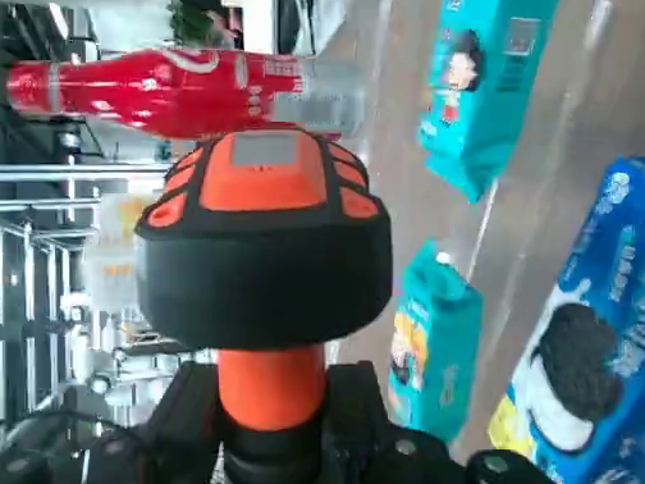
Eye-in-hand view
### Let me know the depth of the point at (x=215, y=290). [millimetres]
88 mm

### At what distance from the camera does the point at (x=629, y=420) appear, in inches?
8.0 in

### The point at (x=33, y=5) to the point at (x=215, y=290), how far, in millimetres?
6668 mm

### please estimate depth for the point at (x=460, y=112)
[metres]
0.230 m

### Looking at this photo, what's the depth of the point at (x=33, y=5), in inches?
209.2 in

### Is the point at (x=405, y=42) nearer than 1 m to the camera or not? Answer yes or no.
Yes

